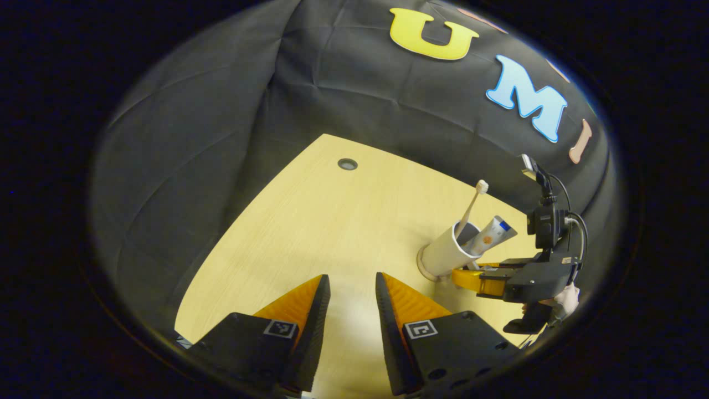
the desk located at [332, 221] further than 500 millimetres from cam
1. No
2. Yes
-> 1
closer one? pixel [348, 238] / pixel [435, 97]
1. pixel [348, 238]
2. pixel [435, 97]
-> 1
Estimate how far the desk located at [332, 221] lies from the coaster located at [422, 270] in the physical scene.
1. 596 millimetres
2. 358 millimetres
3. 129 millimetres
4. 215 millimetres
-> 4
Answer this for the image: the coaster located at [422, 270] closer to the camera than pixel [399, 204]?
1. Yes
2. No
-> 1
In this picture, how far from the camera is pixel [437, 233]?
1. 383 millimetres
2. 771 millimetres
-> 1
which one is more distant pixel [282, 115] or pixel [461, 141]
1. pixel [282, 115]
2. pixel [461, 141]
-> 1
